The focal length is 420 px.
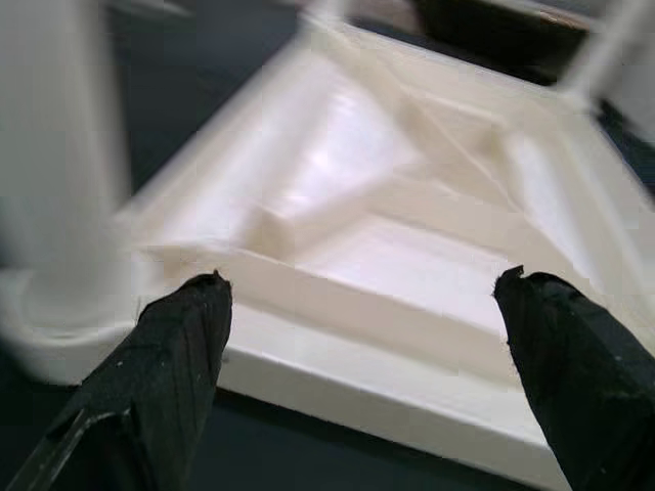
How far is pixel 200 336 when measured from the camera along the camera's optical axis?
0.082 meters

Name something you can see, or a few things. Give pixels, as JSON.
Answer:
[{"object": "ribbed underside", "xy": [408, 206]}]

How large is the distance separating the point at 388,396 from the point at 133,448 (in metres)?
0.115

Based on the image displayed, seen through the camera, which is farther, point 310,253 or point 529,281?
point 310,253

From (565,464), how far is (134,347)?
0.265 ft

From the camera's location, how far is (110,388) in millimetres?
61

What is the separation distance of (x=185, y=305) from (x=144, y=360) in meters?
0.015

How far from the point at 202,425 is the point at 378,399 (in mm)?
92

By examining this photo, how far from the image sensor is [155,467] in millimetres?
64

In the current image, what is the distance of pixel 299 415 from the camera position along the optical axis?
6.44 inches

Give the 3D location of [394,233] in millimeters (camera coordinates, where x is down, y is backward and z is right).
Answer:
(-5, -253, 41)

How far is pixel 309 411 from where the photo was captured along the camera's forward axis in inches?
6.47

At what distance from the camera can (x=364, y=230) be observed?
250 mm

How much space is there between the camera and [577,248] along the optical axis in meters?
0.275

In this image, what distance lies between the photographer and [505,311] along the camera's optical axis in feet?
0.326

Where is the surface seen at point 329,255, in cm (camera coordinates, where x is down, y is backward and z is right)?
(0.7, -22.9, 0.1)

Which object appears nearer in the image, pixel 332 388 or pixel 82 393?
pixel 82 393
